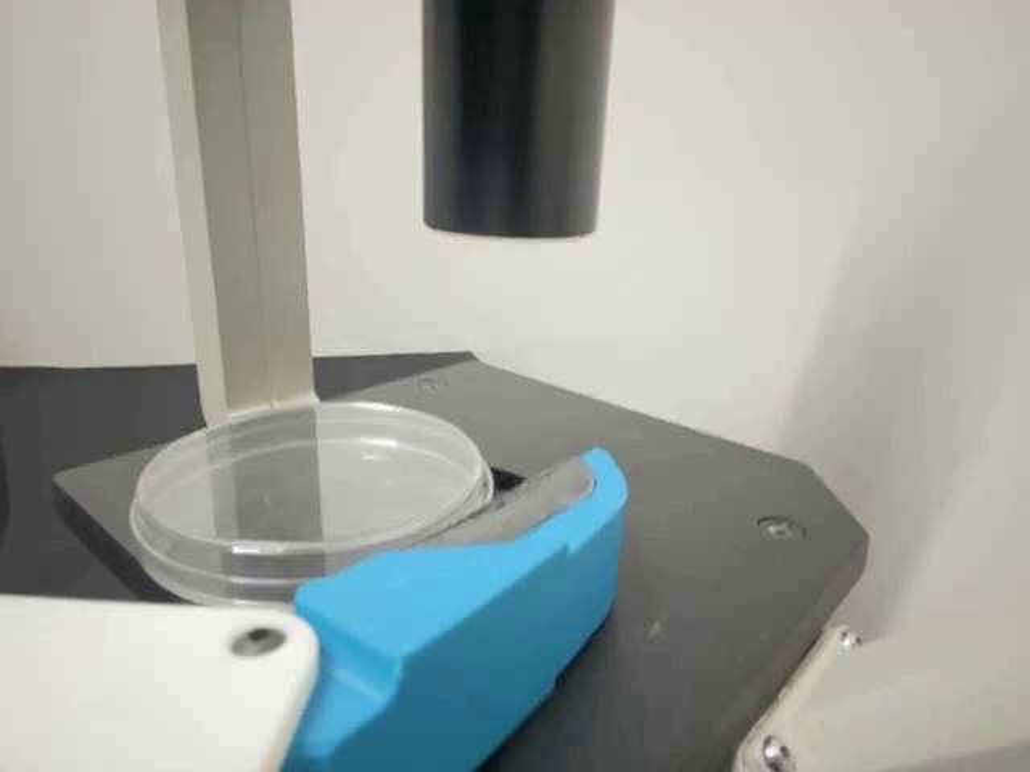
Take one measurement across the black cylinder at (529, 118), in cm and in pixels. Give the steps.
Actual size: about 4.2 cm
Endpoints: (424, 118), (604, 118)
Apparent size = 604 - 424 = 180 px
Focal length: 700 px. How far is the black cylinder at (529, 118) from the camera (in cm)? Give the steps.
Depth = focal length * actual size / apparent size = 700 * 4.2 / 180 = 16.3 cm
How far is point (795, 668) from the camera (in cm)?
14.3
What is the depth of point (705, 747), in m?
0.112
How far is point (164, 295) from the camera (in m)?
0.729
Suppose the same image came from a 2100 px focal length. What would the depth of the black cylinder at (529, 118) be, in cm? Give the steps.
Depth = focal length * actual size / apparent size = 2100 * 4.2 / 180 = 49.0 cm
